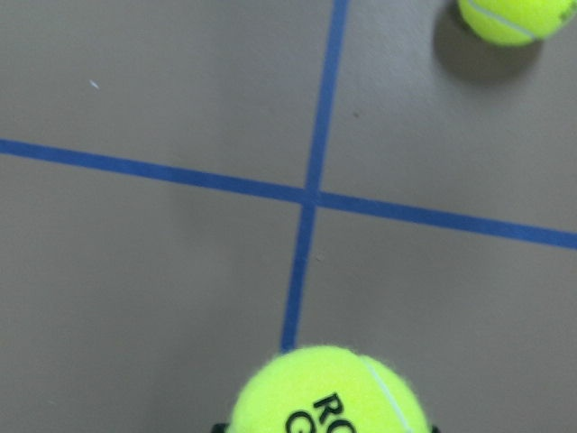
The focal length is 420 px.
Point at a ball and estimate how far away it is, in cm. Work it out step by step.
Pixel: (275, 397)
Opposite edges: (243, 389), (410, 389)
Apparent size = 410 - 243 = 167 px
True size ≈ 4.6 cm
Depth = focal length · true size / apparent size = 420 · 4.6 / 167 = 11.6 cm
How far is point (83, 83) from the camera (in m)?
0.273
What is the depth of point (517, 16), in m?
0.228
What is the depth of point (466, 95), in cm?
25.8
